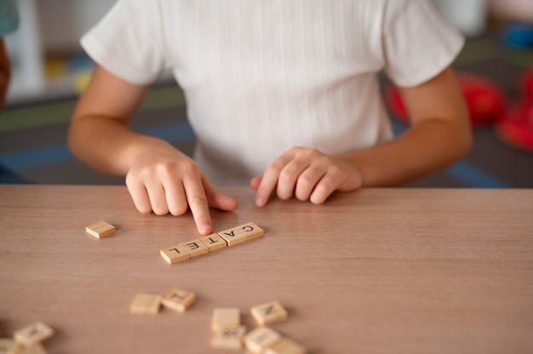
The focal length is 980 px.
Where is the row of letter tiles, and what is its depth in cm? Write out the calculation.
Position in the image: (211, 242)
Opposite edges: (162, 256), (260, 228)
Size in pixels = sqrt((260 - 162)^2 + (256 - 228)^2) = 102 px
True size: about 9.2 cm
Depth = focal length * true size / size in pixels = 980 * 9.2 / 102 = 88.4 cm
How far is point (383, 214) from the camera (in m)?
0.939
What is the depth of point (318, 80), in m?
1.164
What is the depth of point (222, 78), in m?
1.172
